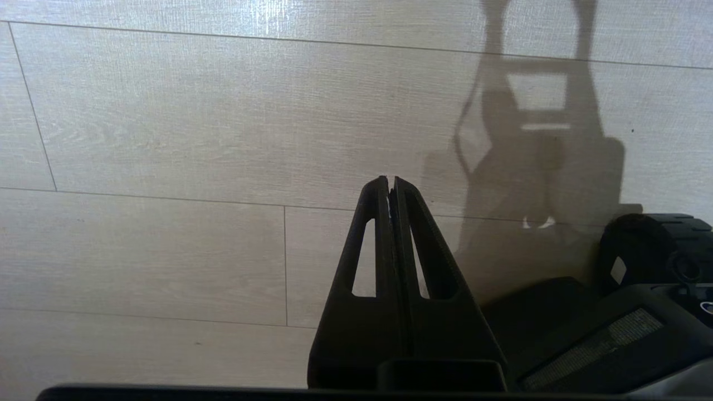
What's the depth to the spot at (506, 136)?
(A) 42.8 centimeters
(B) 92.2 centimeters
(A)
Estimate depth: the spot at (209, 278).
(A) 51.0 centimeters
(B) 87.2 centimeters
(A)
I'd like the distance from the camera to the spot at (158, 224).
(A) 27.4 centimeters
(B) 47.9 centimeters
(B)
How far does the spot at (162, 99) lie from the point of view of this shot?
(A) 41.7 centimeters
(B) 74.6 centimeters
(A)
